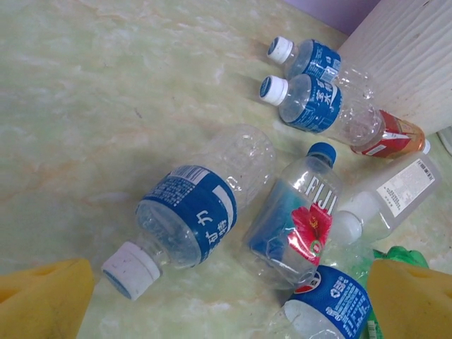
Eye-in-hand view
To close the gap between the blue-label bottle located at x=187, y=212 and the FIJI bottle located at x=296, y=219 by moving only the FIJI bottle located at x=296, y=219, which way should the arm slide it in the image, left or right? Answer: left
Would taping a card over the right half of the image leave the FIJI bottle located at x=296, y=219 mostly uncovered? Answer: no
